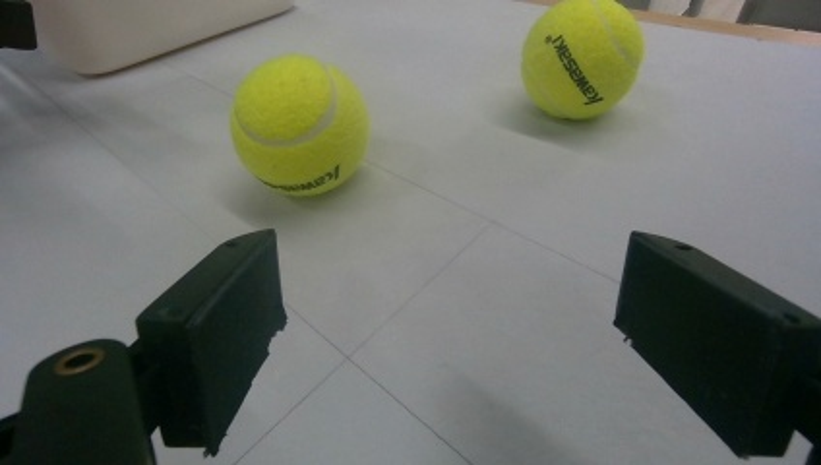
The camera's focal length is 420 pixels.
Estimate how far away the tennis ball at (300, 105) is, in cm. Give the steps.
True size ≈ 6.4 cm
Edge pixels: (300, 55), (300, 194)
Size in pixels = 194 − 55 = 139 px
Depth = focal length × true size / size in pixels = 420 × 6.4 / 139 = 19.3 cm
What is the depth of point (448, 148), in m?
0.248
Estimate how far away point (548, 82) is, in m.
0.234
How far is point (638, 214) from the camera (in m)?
0.198
